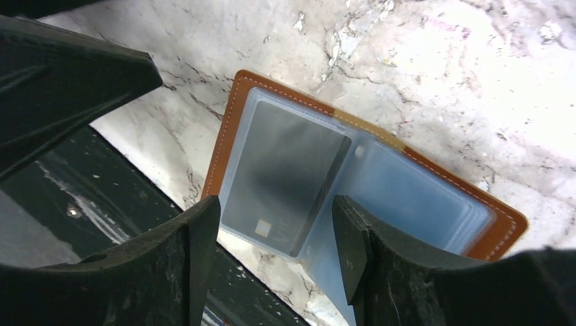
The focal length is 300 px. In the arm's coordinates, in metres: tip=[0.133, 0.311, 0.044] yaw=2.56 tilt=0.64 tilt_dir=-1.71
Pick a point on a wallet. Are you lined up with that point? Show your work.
Wallet: at (299, 154)
Where the gripper would land if lowered straight down: (289, 185)
Gap right in the image ≈ 0.005 m
Gap up in the image ≈ 0.019 m
Image right, in the arm's axes = (cos(yaw), sin(yaw)) = (cos(2.56), sin(2.56)) = (-0.836, 0.549)
Image up, in the arm's axes = (-sin(yaw), cos(yaw)) = (-0.549, -0.836)
Move = gap right × image right + gap up × image up = 0.005 × (-0.836, 0.549) + 0.019 × (-0.549, -0.836) = (-0.015, -0.013) m
Goal = tip + move = (0.133, 0.311) + (-0.015, -0.013) = (0.118, 0.298) m
Length of the move = √((-0.015)² + (-0.013)²) = 0.01985 m
Lined up (within 0.02 m)? 0.01985 < 0.02, so yes
